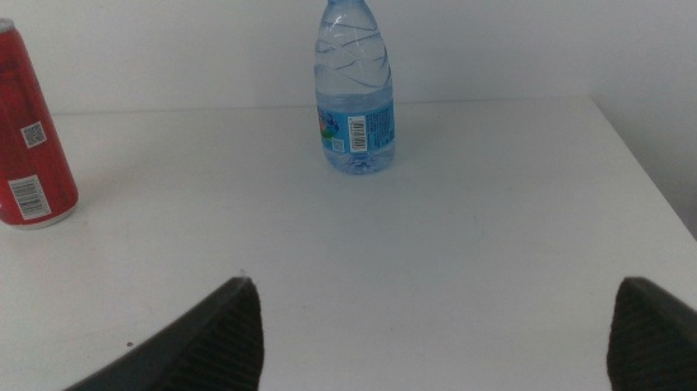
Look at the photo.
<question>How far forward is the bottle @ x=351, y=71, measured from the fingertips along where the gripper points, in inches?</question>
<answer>14.2 in</answer>
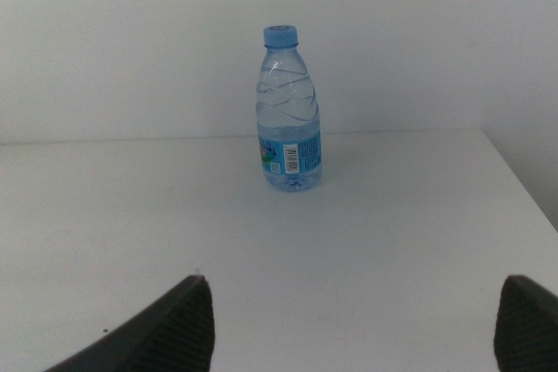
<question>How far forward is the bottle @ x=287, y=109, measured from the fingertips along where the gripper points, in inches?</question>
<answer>14.2 in</answer>
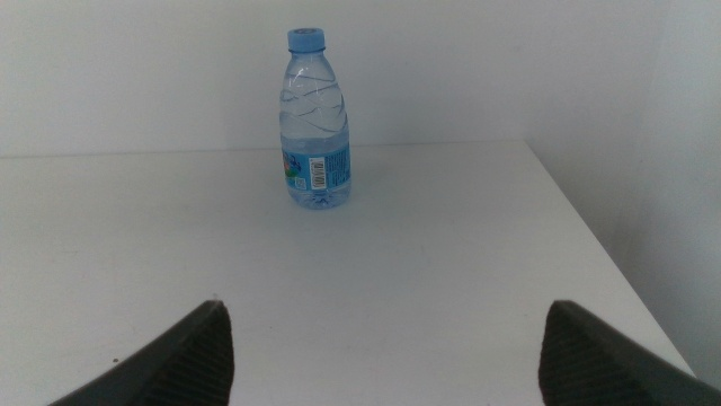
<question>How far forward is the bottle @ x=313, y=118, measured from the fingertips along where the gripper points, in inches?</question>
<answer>14.2 in</answer>
